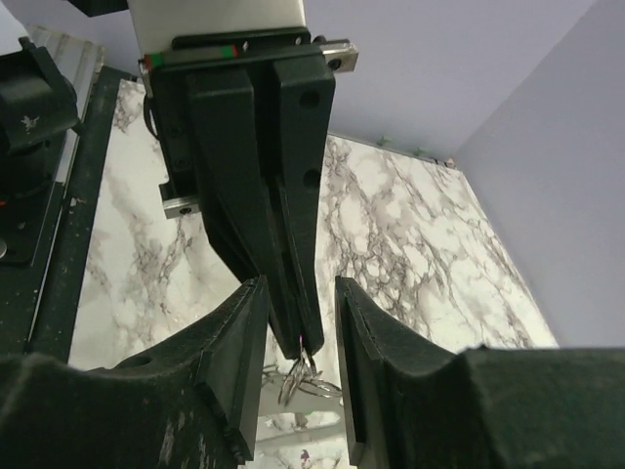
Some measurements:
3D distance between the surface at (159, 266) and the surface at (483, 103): 723 millimeters
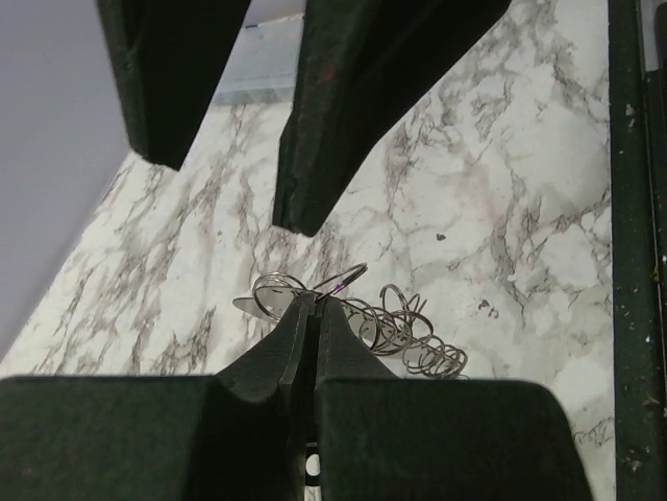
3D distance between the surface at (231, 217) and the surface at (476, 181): 297 millimeters
